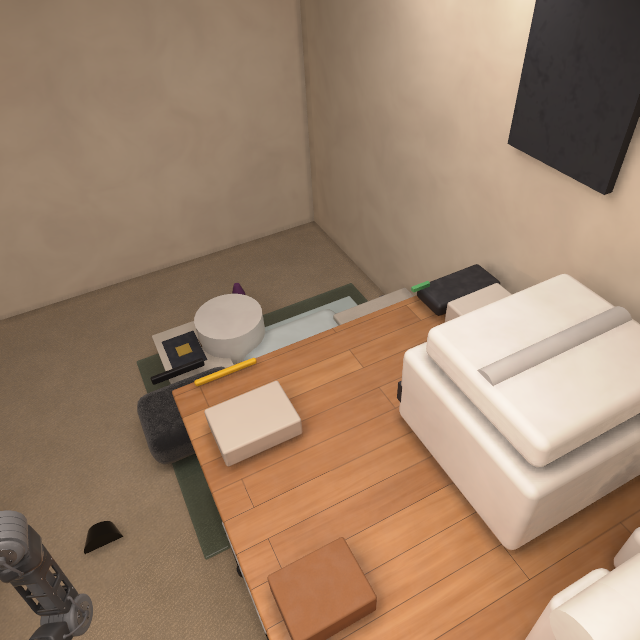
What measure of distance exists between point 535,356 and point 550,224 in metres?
0.817

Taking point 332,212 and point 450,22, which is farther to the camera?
point 332,212

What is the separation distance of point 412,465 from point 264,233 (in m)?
2.848

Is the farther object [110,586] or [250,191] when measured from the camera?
[250,191]

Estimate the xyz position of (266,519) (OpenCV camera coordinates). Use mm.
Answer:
(-175, 651, 1740)

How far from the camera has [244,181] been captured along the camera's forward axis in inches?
155.87

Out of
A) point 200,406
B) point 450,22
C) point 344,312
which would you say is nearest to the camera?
point 200,406

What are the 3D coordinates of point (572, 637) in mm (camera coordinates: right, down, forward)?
(496, 624, 1048)

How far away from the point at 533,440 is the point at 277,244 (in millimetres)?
3135

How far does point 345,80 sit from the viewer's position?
126.36 inches

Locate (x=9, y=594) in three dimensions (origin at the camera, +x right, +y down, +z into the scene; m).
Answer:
(-1.371, 1.212, 2.355)

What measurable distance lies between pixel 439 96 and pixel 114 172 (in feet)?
7.052

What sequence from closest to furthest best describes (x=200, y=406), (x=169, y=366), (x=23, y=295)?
(x=200, y=406) → (x=169, y=366) → (x=23, y=295)

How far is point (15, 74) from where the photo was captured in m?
2.927

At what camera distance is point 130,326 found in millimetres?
3615

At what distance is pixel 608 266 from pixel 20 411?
3125mm

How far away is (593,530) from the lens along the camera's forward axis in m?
1.662

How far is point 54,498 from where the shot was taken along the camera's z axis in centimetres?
269.0

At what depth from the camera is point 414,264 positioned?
322.3cm

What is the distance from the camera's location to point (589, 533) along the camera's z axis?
1.655 m

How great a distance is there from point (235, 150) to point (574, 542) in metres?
3.171

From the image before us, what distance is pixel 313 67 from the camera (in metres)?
3.528
